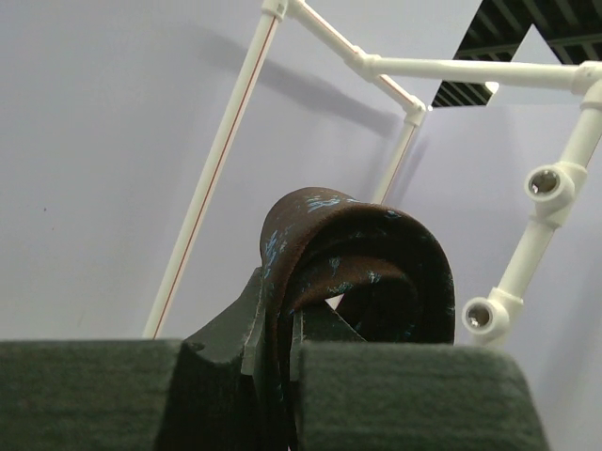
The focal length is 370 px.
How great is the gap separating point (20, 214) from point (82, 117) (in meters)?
0.160

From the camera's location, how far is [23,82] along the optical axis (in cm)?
46.7

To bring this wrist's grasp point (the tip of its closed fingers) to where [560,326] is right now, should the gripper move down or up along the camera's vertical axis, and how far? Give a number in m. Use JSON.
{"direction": "down", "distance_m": 0.118}

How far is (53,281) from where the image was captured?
1.813ft

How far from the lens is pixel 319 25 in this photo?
544 mm

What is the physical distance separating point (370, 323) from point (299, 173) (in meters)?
0.582

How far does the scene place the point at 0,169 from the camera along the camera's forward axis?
1.580ft

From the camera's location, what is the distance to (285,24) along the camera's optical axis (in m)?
0.584

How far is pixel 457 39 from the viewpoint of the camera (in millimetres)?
769

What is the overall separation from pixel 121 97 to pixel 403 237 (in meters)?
0.543

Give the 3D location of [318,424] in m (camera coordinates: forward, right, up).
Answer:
(0.029, 0.001, -0.015)

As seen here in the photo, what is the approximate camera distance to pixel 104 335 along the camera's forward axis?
61.6cm

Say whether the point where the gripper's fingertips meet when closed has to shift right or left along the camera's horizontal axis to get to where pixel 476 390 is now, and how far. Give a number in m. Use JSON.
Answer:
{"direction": "right", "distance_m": 0.021}

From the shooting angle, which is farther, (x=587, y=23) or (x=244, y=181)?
(x=587, y=23)

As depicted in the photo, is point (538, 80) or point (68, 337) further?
point (68, 337)

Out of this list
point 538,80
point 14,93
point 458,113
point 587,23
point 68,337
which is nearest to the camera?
point 538,80

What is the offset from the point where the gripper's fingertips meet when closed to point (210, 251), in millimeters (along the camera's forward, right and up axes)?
(502, -159, -19)

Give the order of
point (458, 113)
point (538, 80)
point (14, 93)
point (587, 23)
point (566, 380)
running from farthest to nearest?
1. point (587, 23)
2. point (458, 113)
3. point (566, 380)
4. point (14, 93)
5. point (538, 80)

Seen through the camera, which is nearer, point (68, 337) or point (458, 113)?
point (68, 337)

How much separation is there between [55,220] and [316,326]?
575 millimetres

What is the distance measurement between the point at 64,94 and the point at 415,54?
61.5 centimetres

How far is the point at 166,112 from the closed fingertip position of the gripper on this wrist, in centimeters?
50.0

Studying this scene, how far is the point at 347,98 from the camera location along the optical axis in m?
0.690

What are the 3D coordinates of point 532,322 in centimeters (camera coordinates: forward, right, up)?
(54.6, 34.2, -13.8)

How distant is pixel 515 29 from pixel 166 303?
7.766 ft

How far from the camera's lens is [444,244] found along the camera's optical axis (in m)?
0.684

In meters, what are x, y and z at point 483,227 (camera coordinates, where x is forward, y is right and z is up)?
(0.631, 0.309, 0.004)
